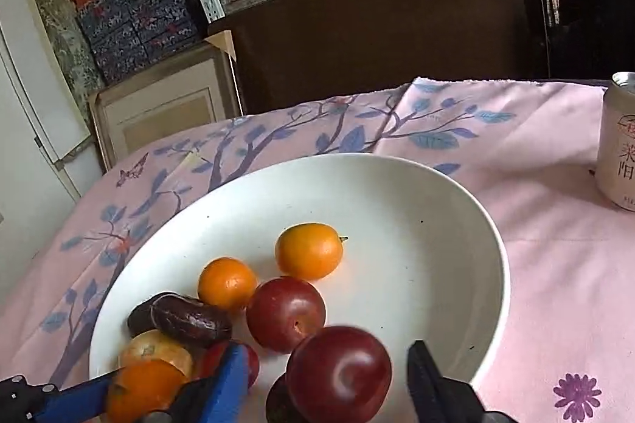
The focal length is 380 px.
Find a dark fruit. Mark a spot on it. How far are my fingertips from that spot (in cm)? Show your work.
Where the fingertips would meet: at (331, 358), depth ≈ 12.9 cm
Dark fruit: at (287, 311), depth ≈ 18.2 cm
Forward = object depth - fingertip depth = 18.2 - 12.9 = 5.3 cm
Right of the fingertips ≈ -2.1 cm
Down from the fingertips ≈ -0.9 cm
Total distance = √(forward² + right² + down²) = √(5.3² + (-2.1)² + (-0.9)²) = 5.8 cm
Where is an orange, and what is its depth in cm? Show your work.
Pixel: (307, 250)
Opposite edges: (277, 240), (340, 260)
Span in pixels = √((340 - 277)² + (260 - 240)²) = 66 px
Physical span ≈ 3.9 cm
Depth = focal length · physical span / span in pixels = 380 · 3.9 / 66 = 22.5 cm
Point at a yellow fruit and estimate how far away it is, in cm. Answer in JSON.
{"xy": [151, 344], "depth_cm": 18.4}
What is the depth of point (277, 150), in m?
0.390
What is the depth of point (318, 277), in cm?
22.4
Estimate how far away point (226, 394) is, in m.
0.095
